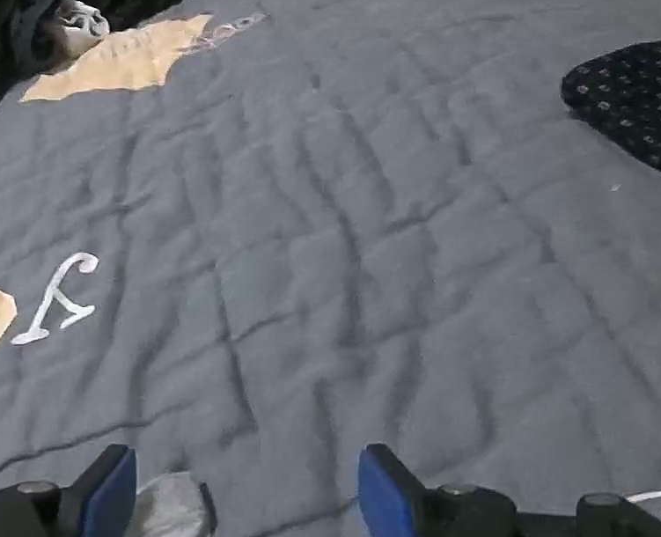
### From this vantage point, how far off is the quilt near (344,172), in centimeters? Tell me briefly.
It's about 38.2 cm away.

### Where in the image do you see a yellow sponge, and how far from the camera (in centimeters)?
I don't see the yellow sponge anywhere in the frame.

